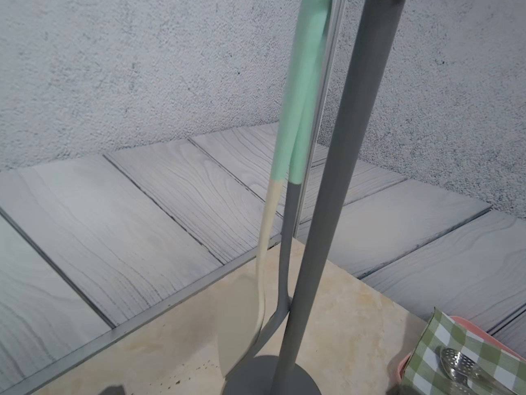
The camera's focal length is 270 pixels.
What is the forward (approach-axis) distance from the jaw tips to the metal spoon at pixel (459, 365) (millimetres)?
Something like 208 millimetres.
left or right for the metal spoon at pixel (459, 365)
It's right for the metal spoon at pixel (459, 365).
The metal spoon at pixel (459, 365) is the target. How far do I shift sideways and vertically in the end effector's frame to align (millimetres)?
Go 299 millimetres right and 242 millimetres down.
